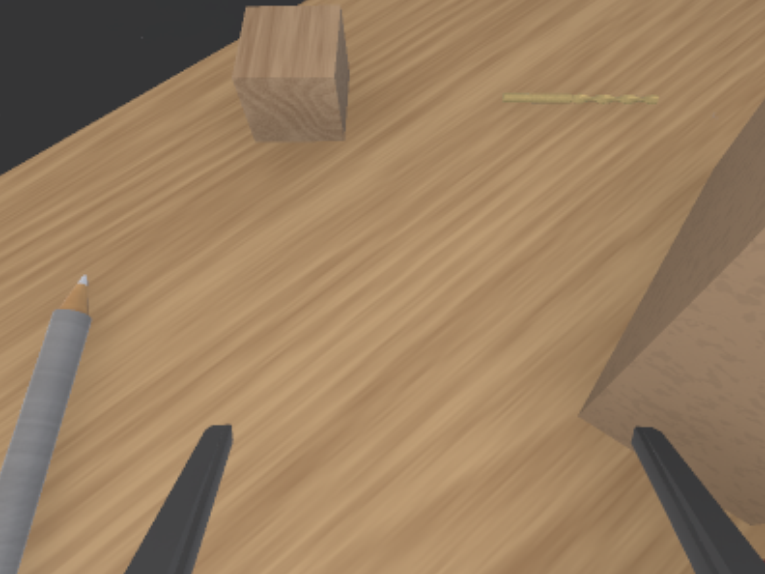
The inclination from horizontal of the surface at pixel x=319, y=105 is 90 degrees.
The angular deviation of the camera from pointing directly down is 25 degrees.
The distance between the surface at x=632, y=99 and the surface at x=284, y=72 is 0.113m.
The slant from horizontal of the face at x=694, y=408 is 90 degrees.
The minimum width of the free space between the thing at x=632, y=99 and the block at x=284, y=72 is 0.052m.
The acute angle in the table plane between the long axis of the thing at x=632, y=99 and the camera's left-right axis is 4 degrees.
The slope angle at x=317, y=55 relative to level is 0 degrees.
